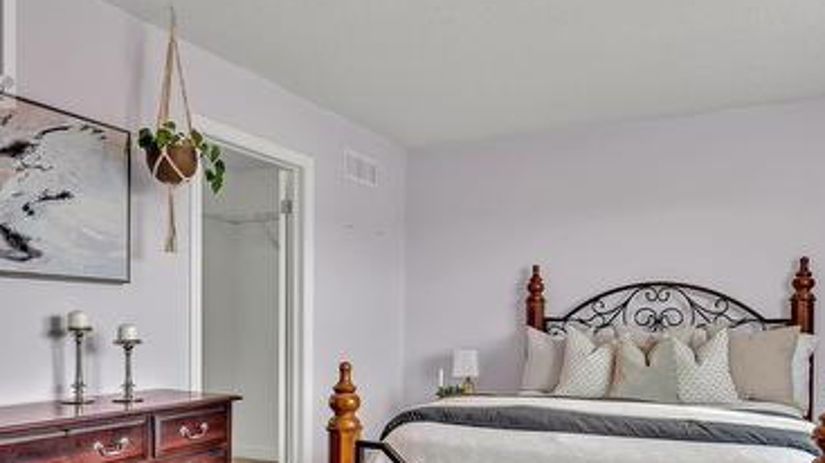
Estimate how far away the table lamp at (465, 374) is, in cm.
451.6
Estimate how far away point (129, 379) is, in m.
2.640
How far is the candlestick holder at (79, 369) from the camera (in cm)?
253.9
